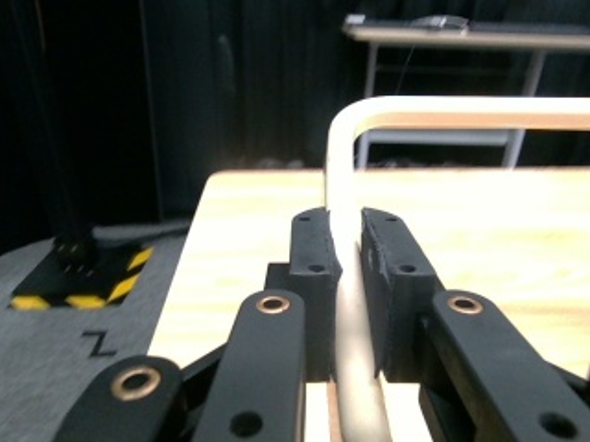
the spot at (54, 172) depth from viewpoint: 1173 mm
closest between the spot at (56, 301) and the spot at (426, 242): the spot at (426, 242)
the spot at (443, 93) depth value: 1952 mm
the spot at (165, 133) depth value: 1363 mm
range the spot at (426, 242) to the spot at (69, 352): 1019 mm
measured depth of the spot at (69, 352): 1041 mm
